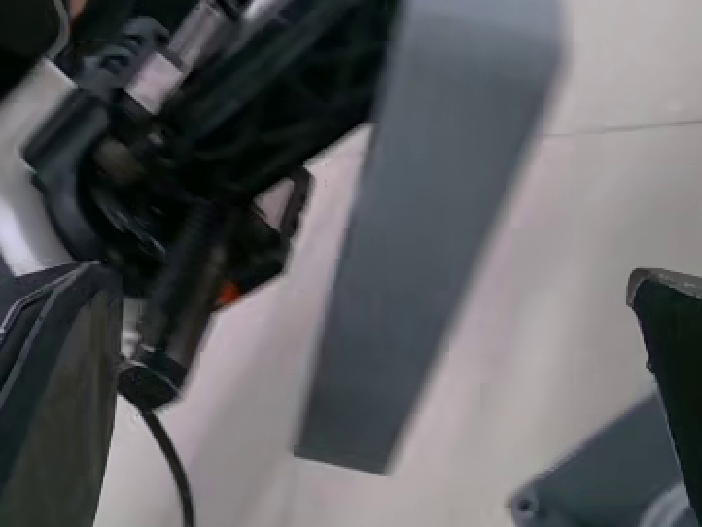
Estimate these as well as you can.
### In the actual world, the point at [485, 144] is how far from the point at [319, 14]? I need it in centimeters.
5.7 cm.

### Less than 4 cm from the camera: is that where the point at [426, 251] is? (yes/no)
No.

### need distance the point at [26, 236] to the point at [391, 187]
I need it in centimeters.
10.4 cm.

